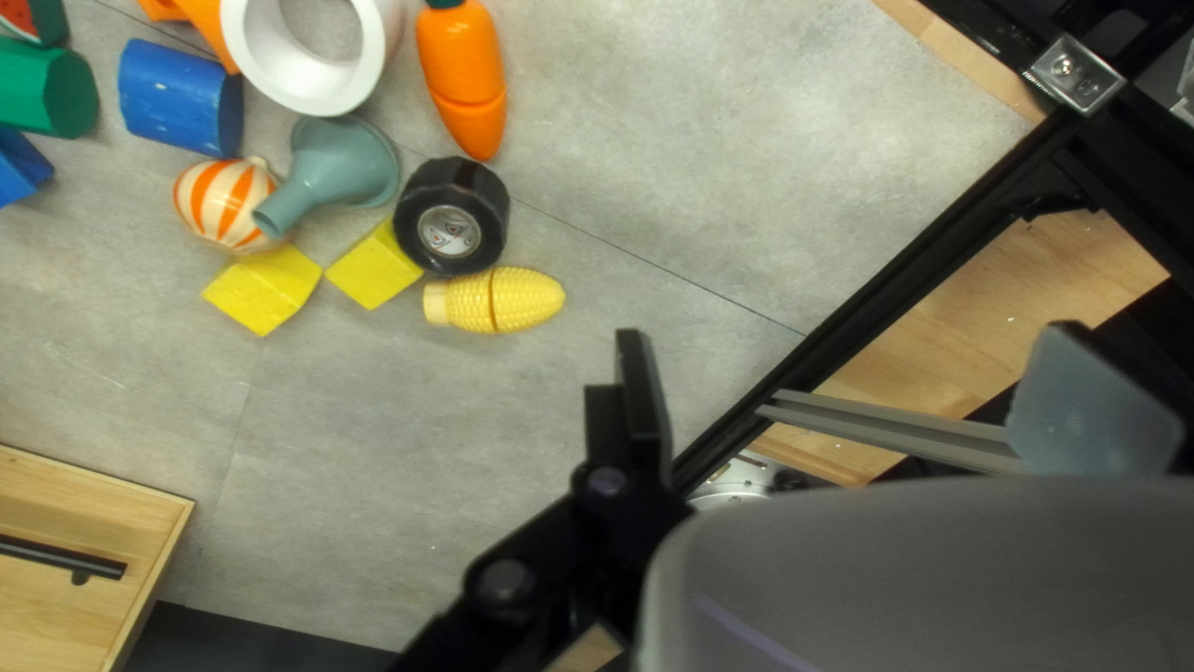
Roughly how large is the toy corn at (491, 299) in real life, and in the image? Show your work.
Physical span ≈ 7.9 cm
Edge pixels: (423, 299), (564, 299)
Span in the image = 564 - 423 = 141 px
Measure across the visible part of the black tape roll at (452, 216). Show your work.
Physical span ≈ 5.4 cm
Edge pixels: (398, 201), (506, 230)
Span in the image = sqrt((506 - 398)^2 + (230 - 201)^2) = 112 px
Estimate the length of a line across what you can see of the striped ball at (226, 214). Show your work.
Physical span ≈ 4.2 cm
Edge pixels: (222, 160), (229, 250)
Span in the image = sqrt((229 - 222)^2 + (250 - 160)^2) = 90 px
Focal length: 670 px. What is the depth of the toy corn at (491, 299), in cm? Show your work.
Depth = focal length * physical span / span in the image = 670 * 7.9 / 141 = 37.5 cm
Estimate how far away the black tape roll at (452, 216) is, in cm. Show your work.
Depth = focal length * physical span / span in the image = 670 * 5.4 / 112 = 32.3 cm
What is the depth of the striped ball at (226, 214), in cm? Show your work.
Depth = focal length * physical span / span in the image = 670 * 4.2 / 90 = 31.3 cm
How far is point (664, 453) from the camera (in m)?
0.113
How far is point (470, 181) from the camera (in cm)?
32.5
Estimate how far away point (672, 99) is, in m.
0.316
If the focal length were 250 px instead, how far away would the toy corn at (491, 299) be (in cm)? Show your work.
Depth = focal length * physical span / span in the image = 250 * 7.9 / 141 = 14.0 cm
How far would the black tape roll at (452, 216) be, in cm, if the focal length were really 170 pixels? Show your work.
Depth = focal length * physical span / span in the image = 170 * 5.4 / 112 = 8.2 cm
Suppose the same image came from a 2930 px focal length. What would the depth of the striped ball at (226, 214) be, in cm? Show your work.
Depth = focal length * physical span / span in the image = 2930 * 4.2 / 90 = 136.7 cm
